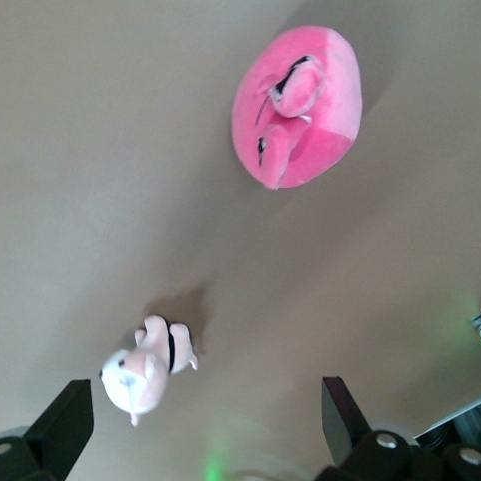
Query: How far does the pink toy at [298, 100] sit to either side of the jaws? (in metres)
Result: 0.072 m right
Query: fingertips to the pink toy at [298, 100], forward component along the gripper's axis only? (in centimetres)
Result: approx. 20.9 cm
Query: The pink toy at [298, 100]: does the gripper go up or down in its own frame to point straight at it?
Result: up
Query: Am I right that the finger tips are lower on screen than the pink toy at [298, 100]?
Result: yes
